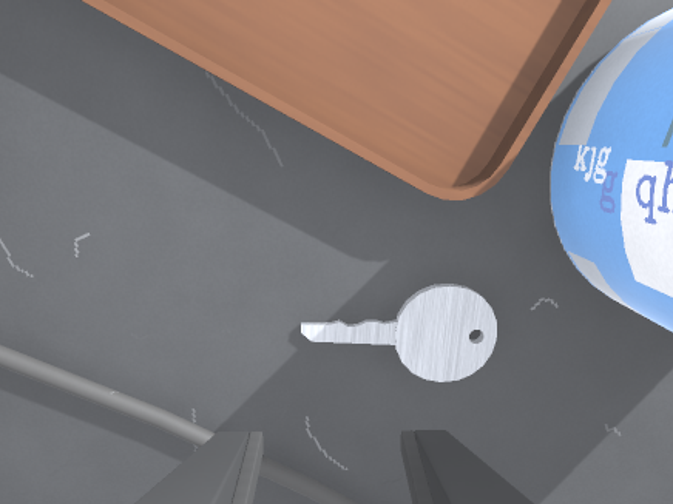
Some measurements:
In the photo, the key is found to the right of the gripper.
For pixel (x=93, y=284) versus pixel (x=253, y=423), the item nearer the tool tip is pixel (x=253, y=423).
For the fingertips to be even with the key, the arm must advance 2 inches.
